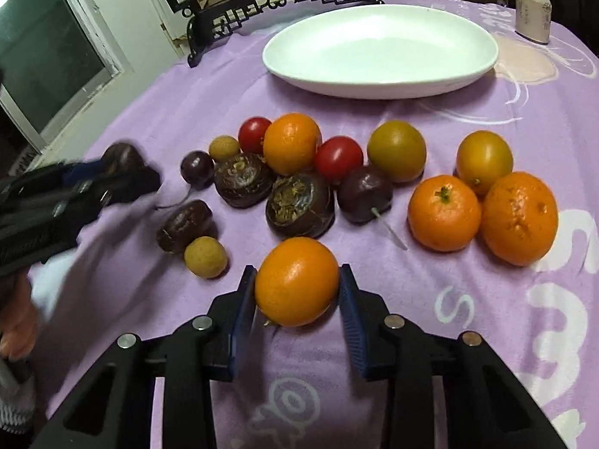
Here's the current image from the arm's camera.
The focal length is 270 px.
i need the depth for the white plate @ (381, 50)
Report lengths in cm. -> 25.4 cm, roughly.
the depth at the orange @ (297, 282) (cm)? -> That's 10.4 cm.
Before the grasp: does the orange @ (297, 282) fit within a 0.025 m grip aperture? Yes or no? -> no
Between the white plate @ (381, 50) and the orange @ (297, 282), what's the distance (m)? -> Around 0.274 m.
